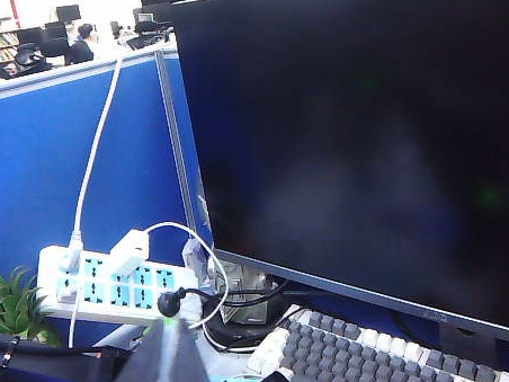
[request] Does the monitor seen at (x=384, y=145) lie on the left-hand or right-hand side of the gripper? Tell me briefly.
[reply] Right, judging by the image.
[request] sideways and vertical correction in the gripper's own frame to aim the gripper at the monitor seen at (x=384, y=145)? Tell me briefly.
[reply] Go 16.8 cm to the right and 20.6 cm down.
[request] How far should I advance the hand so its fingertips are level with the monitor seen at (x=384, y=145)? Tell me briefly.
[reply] 36.3 cm or so.
